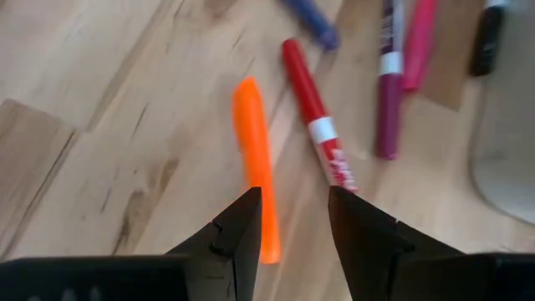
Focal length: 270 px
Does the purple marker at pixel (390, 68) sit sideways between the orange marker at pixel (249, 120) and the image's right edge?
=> yes
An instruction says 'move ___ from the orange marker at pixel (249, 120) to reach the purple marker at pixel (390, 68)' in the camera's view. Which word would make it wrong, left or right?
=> left
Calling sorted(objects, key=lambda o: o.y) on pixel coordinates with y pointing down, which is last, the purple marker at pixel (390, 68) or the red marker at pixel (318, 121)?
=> the red marker
